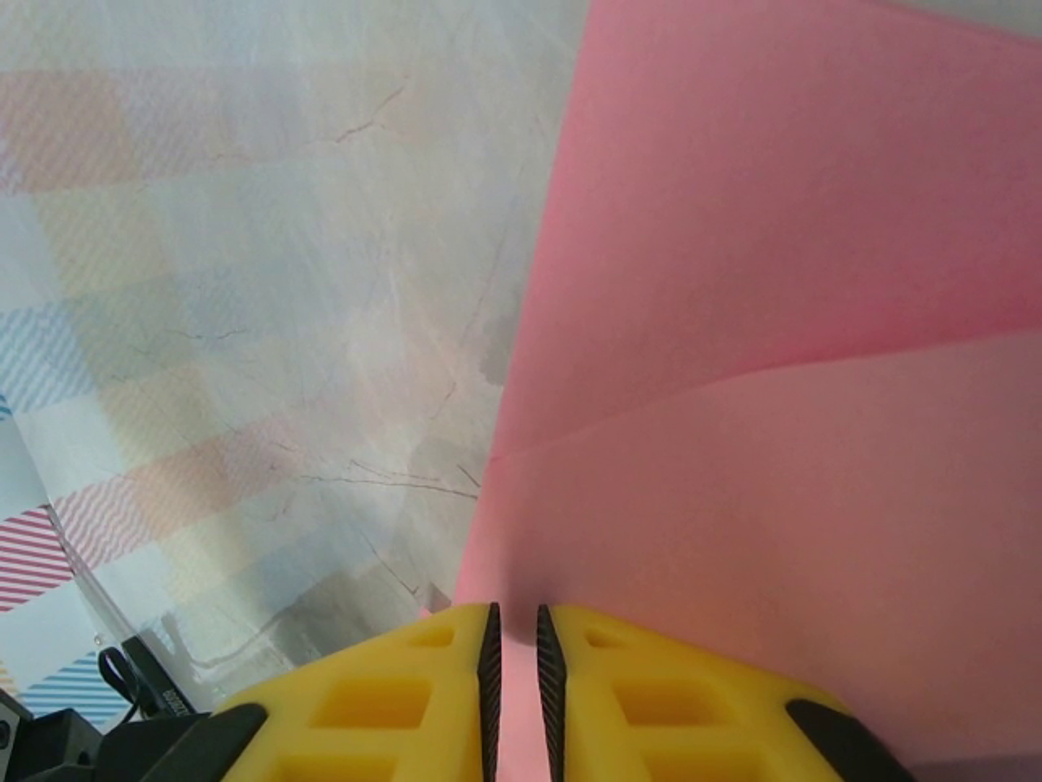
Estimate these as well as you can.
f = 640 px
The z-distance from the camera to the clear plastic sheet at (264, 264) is 12 cm.
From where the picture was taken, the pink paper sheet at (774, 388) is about 6 cm away.
